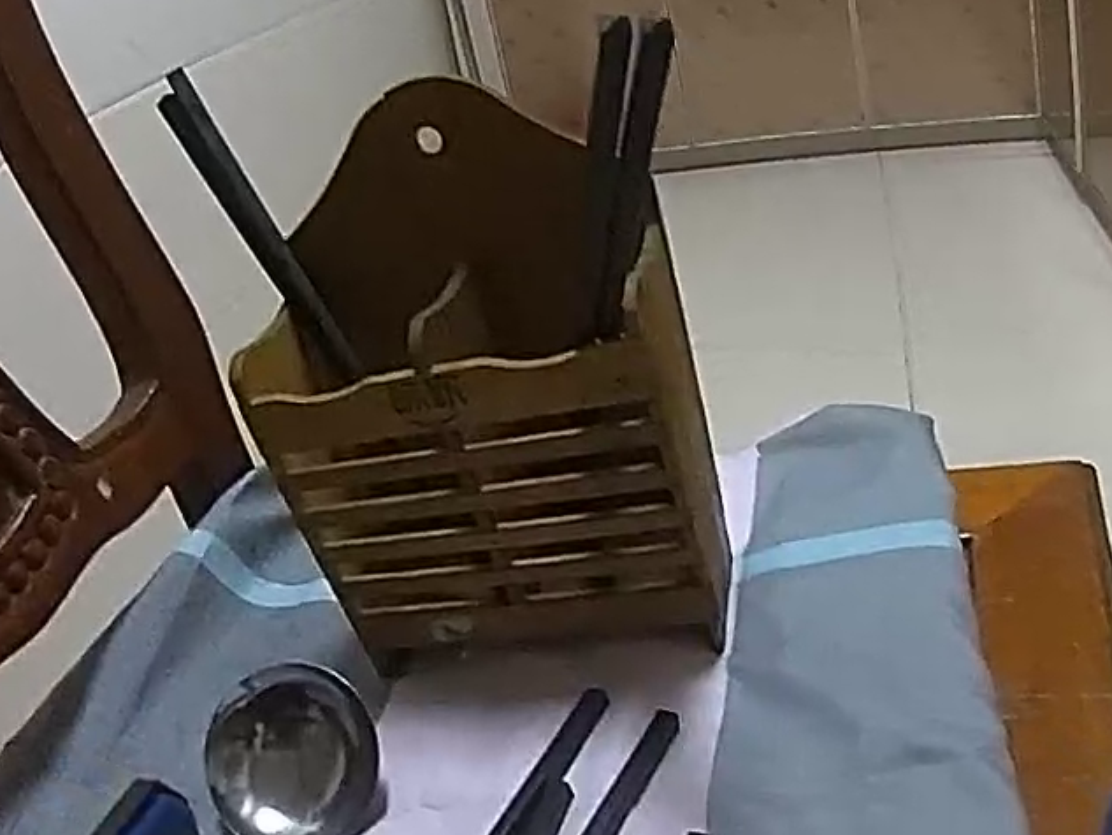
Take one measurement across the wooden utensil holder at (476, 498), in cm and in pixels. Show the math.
Actual size ~ 20.1 cm
Edge pixels: (404, 85), (519, 644)
Size in the image = sqrt((519 - 404)**2 + (644 - 85)**2) = 571 px
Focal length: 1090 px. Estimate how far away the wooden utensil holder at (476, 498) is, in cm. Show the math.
Depth = focal length * actual size / size in the image = 1090 * 20.1 / 571 = 38.4 cm
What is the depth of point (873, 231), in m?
1.846
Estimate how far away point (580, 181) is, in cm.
34.8
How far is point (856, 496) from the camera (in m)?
0.422
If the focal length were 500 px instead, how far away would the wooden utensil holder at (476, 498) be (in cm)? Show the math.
Depth = focal length * actual size / size in the image = 500 * 20.1 / 571 = 17.6 cm
